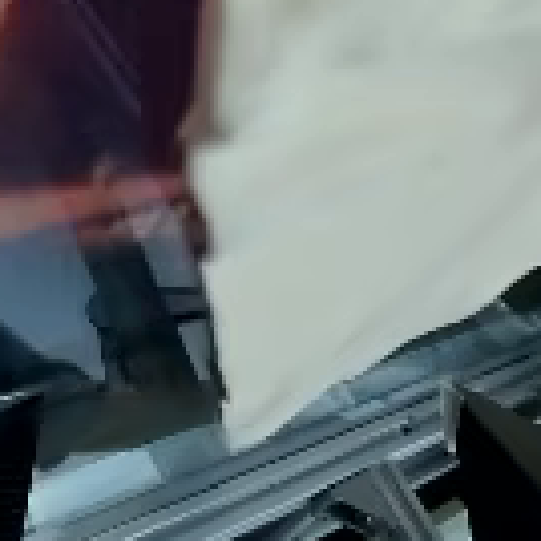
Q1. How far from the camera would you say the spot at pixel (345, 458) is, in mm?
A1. I'd estimate 468 mm.

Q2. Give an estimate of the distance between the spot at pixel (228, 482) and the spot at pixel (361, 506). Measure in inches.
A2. ~2.9 in

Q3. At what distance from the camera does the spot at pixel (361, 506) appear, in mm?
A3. It's roughly 464 mm from the lens.

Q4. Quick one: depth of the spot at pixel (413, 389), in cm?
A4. That's 51.4 cm.

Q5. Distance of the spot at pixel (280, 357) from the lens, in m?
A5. The camera is 0.374 m from the spot at pixel (280, 357).

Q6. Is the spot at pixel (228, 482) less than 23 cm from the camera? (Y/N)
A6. N

